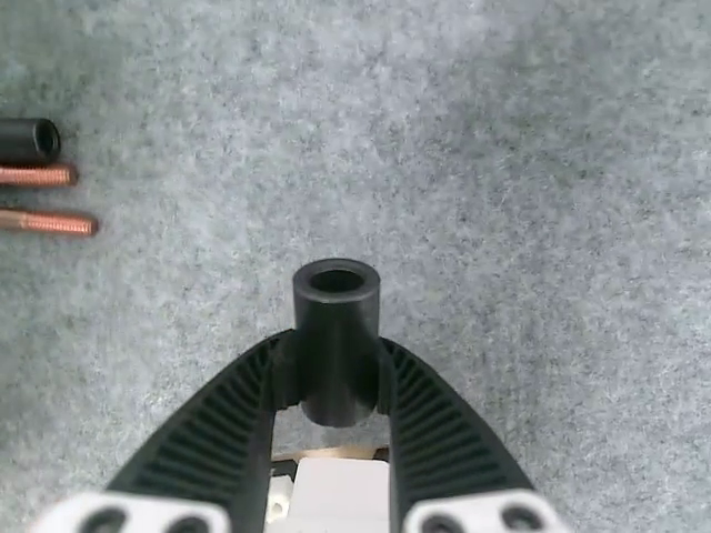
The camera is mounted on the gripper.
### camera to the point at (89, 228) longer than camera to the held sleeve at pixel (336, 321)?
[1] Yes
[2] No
[1] Yes

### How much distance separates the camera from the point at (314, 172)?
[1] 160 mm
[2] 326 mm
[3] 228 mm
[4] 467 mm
[3] 228 mm

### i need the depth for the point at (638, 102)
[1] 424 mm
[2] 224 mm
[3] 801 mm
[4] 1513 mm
[2] 224 mm

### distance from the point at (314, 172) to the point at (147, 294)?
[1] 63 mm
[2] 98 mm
[2] 98 mm

